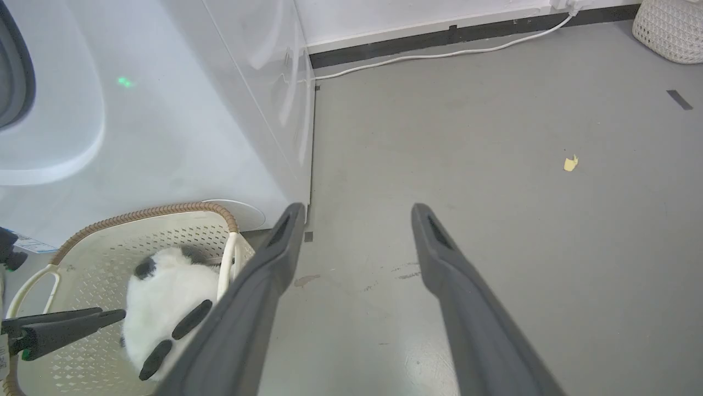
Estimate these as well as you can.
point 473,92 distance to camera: 63 centimeters.
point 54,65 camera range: 23 centimeters.
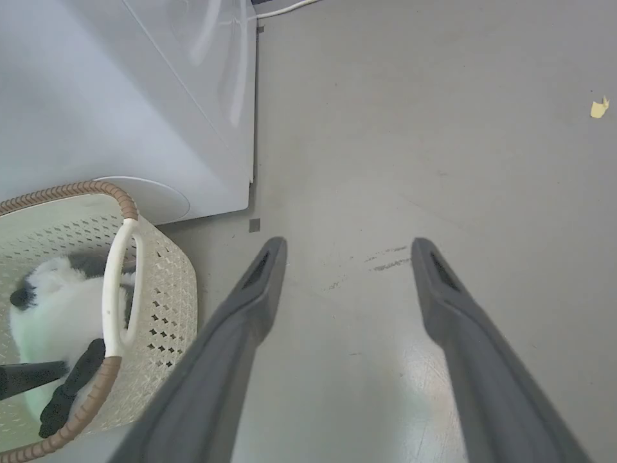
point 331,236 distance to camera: 41 centimeters.
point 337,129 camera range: 48 centimeters.
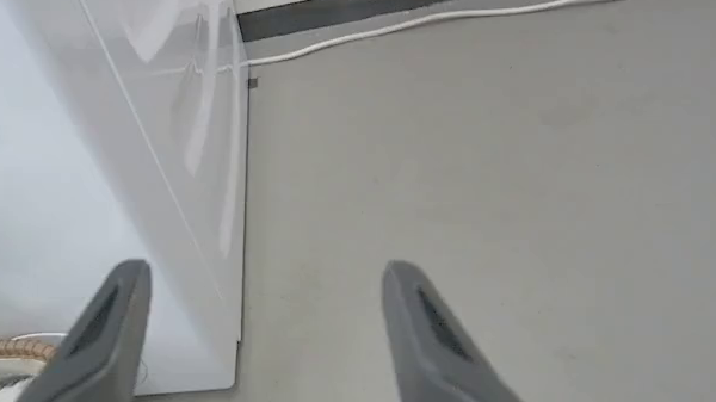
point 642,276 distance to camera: 53 centimeters.
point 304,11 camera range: 79 centimeters.
